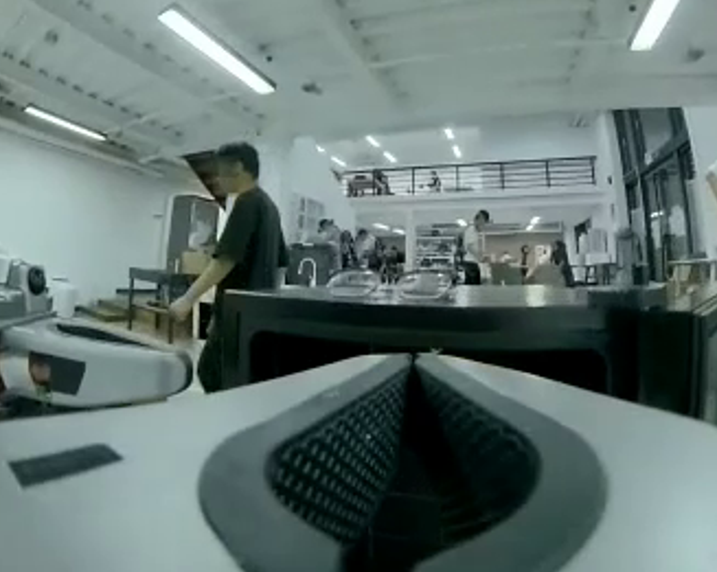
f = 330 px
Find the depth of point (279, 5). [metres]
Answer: 1.817 m
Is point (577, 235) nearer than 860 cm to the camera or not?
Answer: yep
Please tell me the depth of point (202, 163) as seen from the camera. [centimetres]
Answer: 462.0 cm
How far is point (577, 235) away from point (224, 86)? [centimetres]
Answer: 492.1 cm
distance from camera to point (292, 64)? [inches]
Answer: 102.9 in
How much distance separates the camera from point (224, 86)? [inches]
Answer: 120.8 in
